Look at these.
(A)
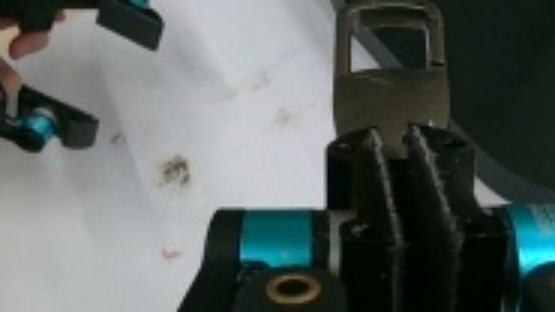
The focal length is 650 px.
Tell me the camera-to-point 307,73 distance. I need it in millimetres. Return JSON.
{"estimate_mm": 420}
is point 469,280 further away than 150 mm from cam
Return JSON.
{"estimate": false}
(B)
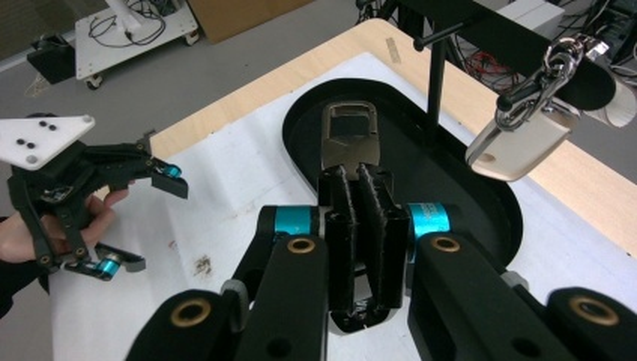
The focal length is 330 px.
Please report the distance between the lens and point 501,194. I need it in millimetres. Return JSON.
{"estimate_mm": 318}
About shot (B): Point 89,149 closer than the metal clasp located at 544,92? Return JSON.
{"estimate": false}
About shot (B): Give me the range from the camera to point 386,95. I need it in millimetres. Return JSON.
{"estimate_mm": 413}
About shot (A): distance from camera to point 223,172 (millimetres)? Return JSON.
{"estimate_mm": 391}
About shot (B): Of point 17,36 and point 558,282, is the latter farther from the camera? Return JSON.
{"estimate": false}
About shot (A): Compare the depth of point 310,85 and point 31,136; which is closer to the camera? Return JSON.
{"estimate": "point 31,136"}
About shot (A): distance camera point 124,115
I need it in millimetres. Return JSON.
{"estimate_mm": 435}
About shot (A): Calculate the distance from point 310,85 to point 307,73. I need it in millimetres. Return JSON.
{"estimate_mm": 11}
